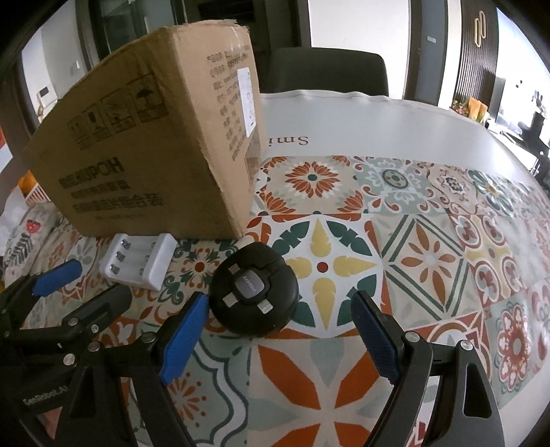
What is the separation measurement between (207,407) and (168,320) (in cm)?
6.7

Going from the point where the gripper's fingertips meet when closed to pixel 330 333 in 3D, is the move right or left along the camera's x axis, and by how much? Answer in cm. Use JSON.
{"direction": "right", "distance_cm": 3.1}

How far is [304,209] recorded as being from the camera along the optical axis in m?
0.179

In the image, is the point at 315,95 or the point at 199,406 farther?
the point at 315,95

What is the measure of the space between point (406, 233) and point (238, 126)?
155mm

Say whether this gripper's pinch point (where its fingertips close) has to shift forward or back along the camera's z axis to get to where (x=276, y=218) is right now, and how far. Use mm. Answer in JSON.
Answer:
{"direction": "forward", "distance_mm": 47}

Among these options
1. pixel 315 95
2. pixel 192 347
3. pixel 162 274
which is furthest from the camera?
pixel 315 95

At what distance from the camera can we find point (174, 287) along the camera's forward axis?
14.4cm

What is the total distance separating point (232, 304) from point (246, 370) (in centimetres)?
4.4

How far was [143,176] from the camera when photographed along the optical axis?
0.356 ft

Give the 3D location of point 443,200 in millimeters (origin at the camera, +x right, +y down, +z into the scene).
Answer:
(175, -38, 172)

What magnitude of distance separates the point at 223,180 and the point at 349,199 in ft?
0.377

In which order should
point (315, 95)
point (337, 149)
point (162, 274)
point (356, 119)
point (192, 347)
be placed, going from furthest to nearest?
point (315, 95) > point (356, 119) > point (337, 149) > point (162, 274) > point (192, 347)

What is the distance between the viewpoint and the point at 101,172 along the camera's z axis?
0.342 feet

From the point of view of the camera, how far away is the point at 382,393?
0.291 feet

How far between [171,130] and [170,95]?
1.9cm

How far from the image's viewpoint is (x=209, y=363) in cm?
11.1

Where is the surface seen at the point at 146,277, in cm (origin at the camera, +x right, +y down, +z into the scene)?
(-9.6, 3.0, 13.2)

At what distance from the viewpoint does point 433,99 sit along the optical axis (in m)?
1.893

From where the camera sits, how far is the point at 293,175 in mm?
208

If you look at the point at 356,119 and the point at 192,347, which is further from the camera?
the point at 356,119

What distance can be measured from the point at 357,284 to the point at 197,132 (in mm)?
132

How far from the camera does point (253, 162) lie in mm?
178

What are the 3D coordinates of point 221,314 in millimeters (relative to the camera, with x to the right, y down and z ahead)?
(-32, 43, 109)

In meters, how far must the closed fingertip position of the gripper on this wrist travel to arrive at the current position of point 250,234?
0.059

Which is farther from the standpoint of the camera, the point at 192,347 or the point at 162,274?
the point at 162,274

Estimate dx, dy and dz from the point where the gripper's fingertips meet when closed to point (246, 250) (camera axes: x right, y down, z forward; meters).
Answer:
(-0.020, -0.028, 0.001)
